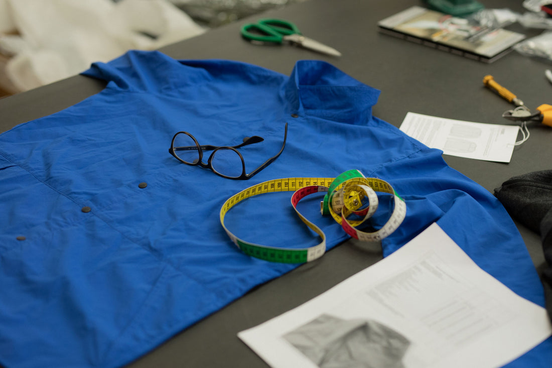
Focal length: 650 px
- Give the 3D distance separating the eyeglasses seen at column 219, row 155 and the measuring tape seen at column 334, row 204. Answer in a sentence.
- From the eyeglasses seen at column 219, row 155 to the measuring tape seen at column 334, row 204 it is 0.195 m.
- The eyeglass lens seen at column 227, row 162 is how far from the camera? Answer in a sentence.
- The eyeglass lens seen at column 227, row 162 sits 0.918 m from the camera.
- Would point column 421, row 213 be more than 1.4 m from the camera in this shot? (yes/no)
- no
